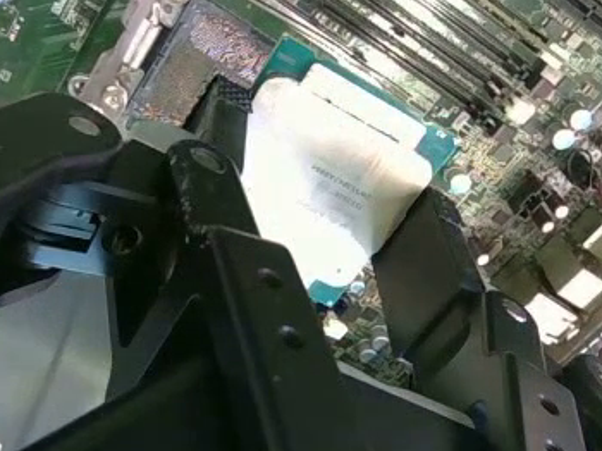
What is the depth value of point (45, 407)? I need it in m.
about 0.215 m
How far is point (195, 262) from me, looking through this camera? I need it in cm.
about 9.3 cm
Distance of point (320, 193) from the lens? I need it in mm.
about 147 mm
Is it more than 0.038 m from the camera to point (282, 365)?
yes
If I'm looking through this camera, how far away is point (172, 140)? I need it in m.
about 0.124 m
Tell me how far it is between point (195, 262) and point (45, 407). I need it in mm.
about 149 mm
